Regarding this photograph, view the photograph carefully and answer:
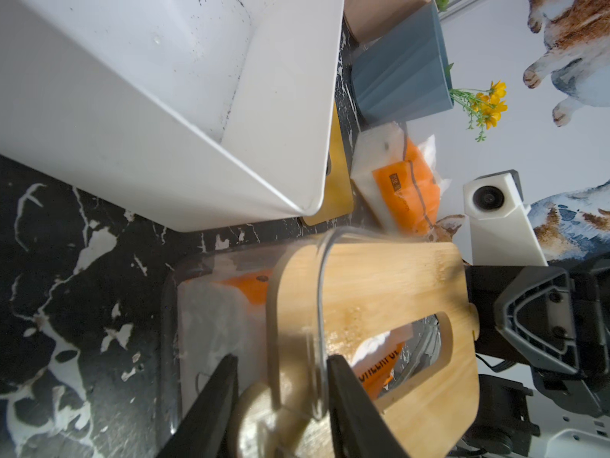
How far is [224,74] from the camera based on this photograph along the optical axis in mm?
191

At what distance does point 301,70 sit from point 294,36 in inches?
1.60

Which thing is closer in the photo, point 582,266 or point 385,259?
point 385,259

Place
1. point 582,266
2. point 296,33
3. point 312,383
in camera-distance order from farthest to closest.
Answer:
point 582,266 > point 296,33 > point 312,383

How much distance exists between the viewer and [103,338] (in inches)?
4.49

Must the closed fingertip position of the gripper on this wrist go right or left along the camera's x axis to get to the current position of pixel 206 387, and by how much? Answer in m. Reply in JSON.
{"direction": "left", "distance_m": 0.022}

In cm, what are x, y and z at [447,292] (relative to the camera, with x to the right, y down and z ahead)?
(9.4, 3.9, 18.0)

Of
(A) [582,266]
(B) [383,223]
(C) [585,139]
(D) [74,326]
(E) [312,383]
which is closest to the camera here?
(E) [312,383]

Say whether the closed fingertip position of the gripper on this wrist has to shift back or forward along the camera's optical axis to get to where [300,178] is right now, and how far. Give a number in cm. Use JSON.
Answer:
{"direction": "forward", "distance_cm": 2.2}

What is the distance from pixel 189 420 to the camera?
0.064 metres

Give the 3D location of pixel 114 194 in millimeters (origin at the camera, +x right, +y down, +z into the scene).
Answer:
(-88, -15, 111)

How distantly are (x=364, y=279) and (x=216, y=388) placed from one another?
7.2 cm

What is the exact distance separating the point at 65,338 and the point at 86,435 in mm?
41

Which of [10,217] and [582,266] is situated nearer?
[10,217]

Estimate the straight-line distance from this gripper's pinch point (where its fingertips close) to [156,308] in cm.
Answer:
8.4

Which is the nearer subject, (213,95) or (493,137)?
(213,95)

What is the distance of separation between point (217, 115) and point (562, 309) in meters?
0.287

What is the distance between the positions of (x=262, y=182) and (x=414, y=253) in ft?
0.371

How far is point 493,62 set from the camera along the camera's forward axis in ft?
2.079

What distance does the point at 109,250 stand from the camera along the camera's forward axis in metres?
0.119

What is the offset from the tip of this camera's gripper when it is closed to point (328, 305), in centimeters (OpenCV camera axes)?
(1.6, -2.2, 0.0)

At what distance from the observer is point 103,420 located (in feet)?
0.364

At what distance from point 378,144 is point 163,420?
0.351m

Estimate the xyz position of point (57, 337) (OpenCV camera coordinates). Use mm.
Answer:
(-105, 43, 101)

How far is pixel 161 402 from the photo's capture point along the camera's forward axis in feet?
0.433

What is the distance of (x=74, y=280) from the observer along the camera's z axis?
107 mm

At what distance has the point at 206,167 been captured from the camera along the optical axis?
0.077 m
